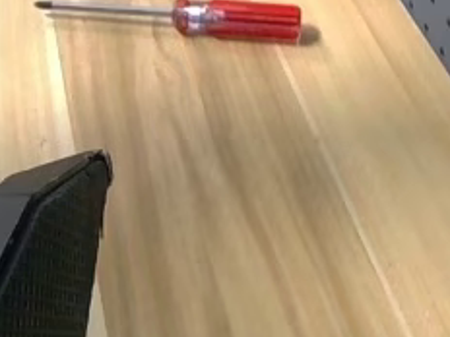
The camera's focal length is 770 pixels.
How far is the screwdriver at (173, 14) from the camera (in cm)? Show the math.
True size ≈ 18.2 cm
Edge pixels: (35, 3), (300, 25)
Size in the image = √((300 - 35)² + (25 - 3)²) = 266 px
Depth = focal length · true size / size in the image = 770 · 18.2 / 266 = 52.7 cm
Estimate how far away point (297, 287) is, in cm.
38.5
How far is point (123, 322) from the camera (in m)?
0.372
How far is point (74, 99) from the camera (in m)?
0.471
